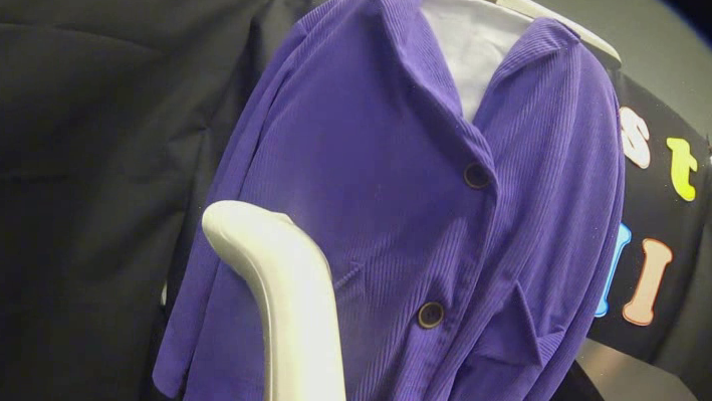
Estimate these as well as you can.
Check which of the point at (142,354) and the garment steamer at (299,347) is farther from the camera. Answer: the point at (142,354)
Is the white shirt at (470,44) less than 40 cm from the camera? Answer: yep
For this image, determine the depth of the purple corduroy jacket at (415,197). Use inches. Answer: approximately 10 in
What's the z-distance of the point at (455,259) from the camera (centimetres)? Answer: approximately 23 cm
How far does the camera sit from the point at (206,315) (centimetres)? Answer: approximately 25 cm
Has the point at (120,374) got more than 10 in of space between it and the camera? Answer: yep
